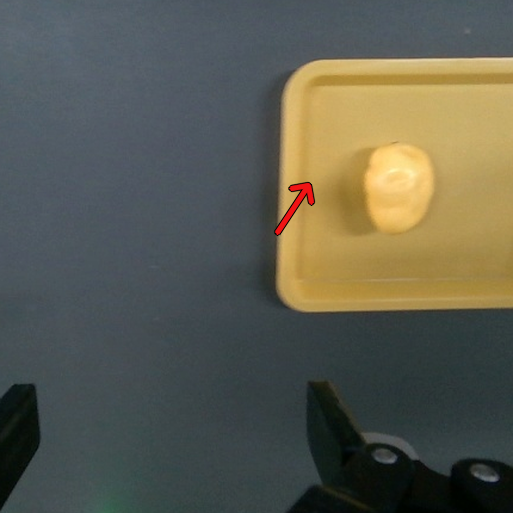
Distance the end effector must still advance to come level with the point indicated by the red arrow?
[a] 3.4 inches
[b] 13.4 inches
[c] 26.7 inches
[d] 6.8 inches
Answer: [b] 13.4 inches
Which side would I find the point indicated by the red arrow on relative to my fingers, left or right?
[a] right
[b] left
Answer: [a] right
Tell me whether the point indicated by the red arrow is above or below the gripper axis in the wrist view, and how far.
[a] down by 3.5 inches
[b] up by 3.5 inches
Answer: [b] up by 3.5 inches
